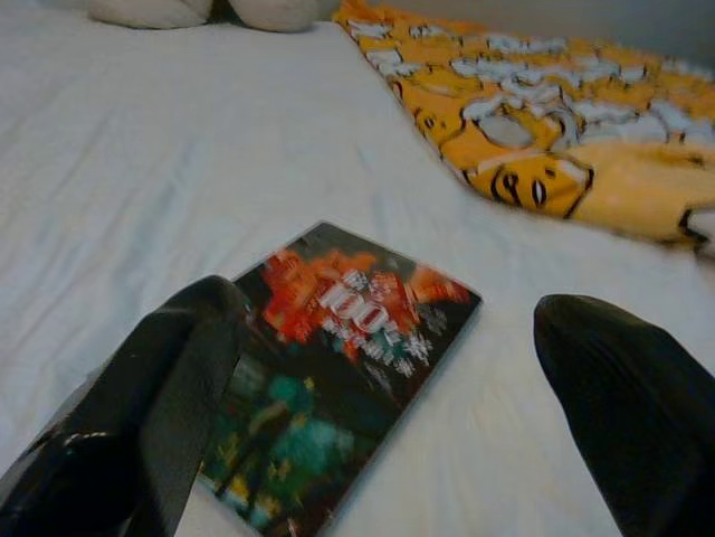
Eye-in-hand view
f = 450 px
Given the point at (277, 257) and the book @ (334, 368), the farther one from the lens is the point at (277, 257).
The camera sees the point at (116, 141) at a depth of 476mm.
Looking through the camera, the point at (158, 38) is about 826mm away.
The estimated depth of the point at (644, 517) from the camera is 69mm.
